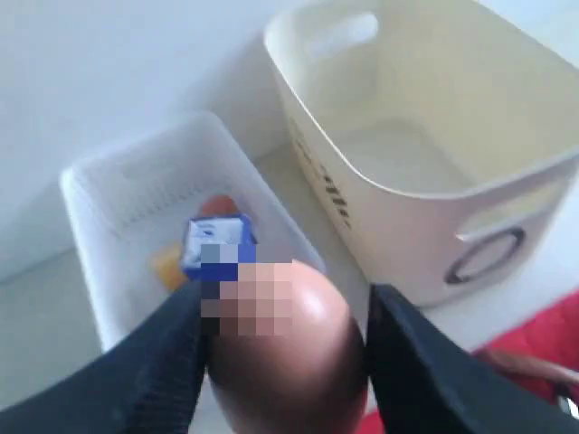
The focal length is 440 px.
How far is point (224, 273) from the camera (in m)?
0.103
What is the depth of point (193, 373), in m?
0.102
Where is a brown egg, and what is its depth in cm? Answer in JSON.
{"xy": [288, 374], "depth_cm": 9.6}
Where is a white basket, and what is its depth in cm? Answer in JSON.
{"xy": [432, 117], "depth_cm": 47.1}
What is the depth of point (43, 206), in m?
0.400
